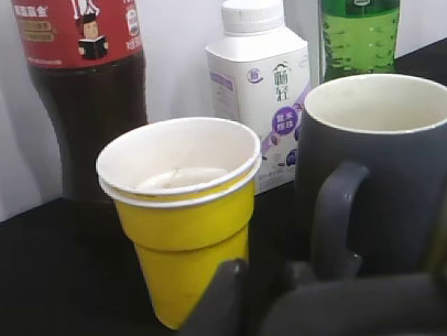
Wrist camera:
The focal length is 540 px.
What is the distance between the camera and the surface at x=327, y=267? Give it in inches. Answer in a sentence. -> The surface at x=327, y=267 appears at a camera distance of 9.3 in.
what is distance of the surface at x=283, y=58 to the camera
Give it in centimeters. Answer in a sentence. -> Measured from the camera, the surface at x=283, y=58 is 33.2 cm away.
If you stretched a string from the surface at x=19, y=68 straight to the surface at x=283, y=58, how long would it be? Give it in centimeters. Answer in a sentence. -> Measured in 3D, the distance from the surface at x=19, y=68 to the surface at x=283, y=58 is 16.6 cm.
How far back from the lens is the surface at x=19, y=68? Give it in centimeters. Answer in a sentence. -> Relative to the camera, the surface at x=19, y=68 sits at a depth of 34.8 cm.
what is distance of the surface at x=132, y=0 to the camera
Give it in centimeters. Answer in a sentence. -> Seen from the camera, the surface at x=132, y=0 lies at a depth of 28.7 cm.
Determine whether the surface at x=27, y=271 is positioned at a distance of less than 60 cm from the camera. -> Yes.
